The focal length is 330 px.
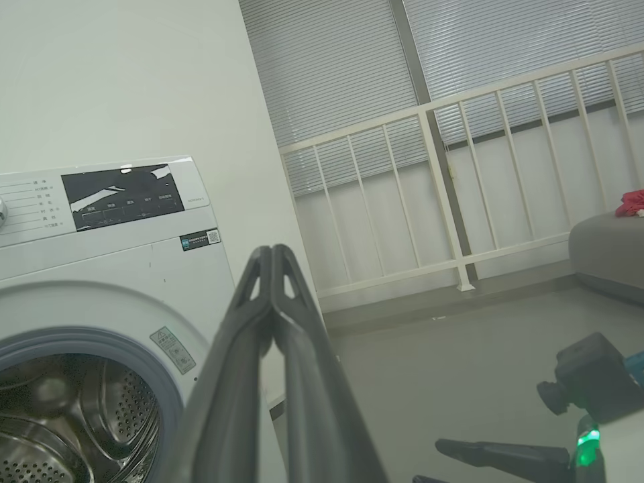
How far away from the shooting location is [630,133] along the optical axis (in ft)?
5.86

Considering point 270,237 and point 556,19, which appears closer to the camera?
point 270,237

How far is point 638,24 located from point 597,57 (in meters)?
0.25

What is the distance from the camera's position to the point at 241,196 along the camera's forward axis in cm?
122.9

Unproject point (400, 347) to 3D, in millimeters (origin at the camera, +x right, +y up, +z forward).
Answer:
(354, -492, 1576)

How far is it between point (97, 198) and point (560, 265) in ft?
7.39

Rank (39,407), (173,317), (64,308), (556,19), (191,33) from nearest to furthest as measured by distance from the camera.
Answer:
(64,308) < (173,317) < (39,407) < (191,33) < (556,19)

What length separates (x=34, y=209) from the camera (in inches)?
14.92

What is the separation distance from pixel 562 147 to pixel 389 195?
0.94 metres

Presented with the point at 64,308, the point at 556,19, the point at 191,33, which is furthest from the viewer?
the point at 556,19

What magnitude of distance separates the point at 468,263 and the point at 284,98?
1471mm

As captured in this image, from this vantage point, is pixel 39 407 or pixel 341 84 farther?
pixel 341 84

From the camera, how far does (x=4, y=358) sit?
1.138 ft

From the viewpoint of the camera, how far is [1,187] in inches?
14.20

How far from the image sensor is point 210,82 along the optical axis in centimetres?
111.9

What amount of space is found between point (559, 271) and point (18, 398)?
2377 millimetres

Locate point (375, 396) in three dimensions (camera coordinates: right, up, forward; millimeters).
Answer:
(189, -564, 1234)

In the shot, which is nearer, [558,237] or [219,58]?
[219,58]

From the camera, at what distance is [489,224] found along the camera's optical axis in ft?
6.55

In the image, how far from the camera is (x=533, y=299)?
1734 millimetres

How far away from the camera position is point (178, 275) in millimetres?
481

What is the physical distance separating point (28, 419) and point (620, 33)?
280.8 centimetres

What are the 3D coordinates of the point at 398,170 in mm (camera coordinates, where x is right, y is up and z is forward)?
(446, 419, 1994)
